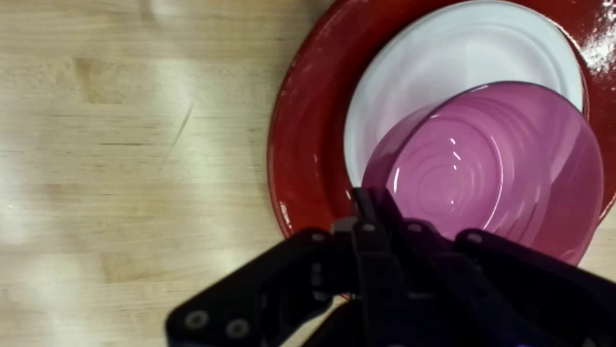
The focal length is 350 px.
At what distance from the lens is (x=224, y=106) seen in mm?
222

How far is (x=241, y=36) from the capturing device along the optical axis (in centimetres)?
21.1

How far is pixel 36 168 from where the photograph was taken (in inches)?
8.70

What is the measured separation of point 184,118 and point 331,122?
9.2 centimetres

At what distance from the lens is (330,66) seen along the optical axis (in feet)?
0.672

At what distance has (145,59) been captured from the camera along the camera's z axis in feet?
0.681

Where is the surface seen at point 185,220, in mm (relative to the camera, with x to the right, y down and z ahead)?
(-85, 33, 245)

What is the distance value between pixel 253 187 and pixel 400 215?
0.128 metres

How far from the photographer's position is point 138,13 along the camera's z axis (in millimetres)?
200

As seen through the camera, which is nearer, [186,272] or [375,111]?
[375,111]

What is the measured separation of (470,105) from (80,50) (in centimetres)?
22.1

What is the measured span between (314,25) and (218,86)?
0.069m

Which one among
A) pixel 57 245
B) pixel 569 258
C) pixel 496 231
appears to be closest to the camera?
pixel 569 258

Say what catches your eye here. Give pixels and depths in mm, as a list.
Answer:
- large red plate (303, 159): 221 mm
- translucent pink bowl (447, 183): 208 mm

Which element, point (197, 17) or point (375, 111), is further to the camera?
point (375, 111)

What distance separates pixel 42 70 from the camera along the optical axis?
203 millimetres

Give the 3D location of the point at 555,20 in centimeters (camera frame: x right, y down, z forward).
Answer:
(15.2, -9.4, 21.8)

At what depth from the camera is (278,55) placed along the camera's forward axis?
217 millimetres
